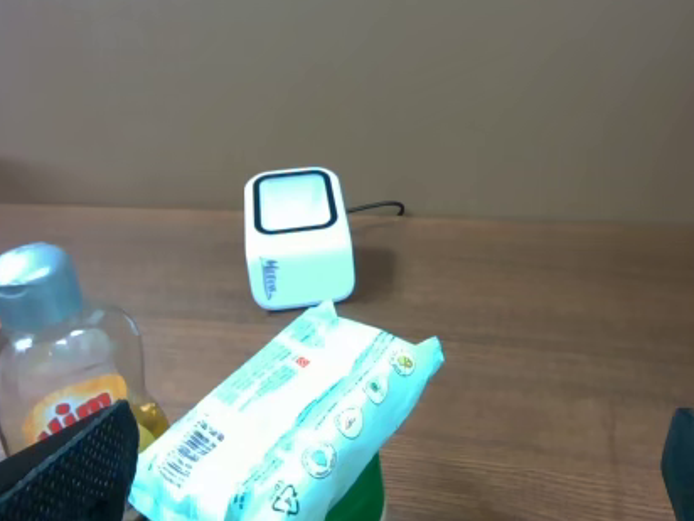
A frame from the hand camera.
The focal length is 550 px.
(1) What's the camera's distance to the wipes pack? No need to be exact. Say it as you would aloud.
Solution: Eight inches
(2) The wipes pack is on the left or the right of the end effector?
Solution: Left
